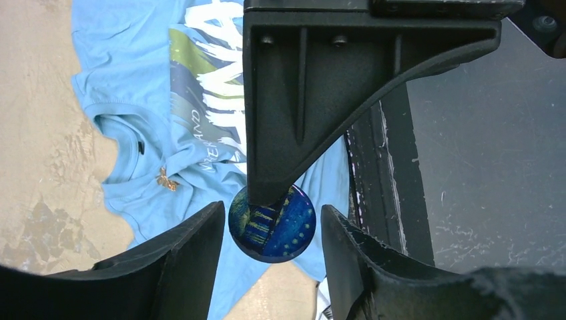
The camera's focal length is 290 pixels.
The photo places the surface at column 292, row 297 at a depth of 0.434 m.
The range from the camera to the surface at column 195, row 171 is 0.401 m.
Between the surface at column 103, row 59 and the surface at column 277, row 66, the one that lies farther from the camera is the surface at column 103, row 59.
